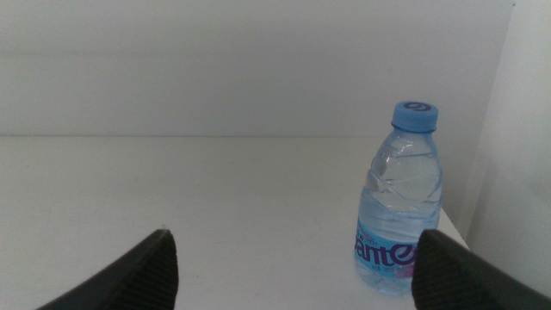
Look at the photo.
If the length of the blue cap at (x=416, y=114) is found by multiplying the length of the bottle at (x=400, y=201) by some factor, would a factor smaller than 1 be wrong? No.
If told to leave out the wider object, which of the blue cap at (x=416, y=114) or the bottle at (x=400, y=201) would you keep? The blue cap.
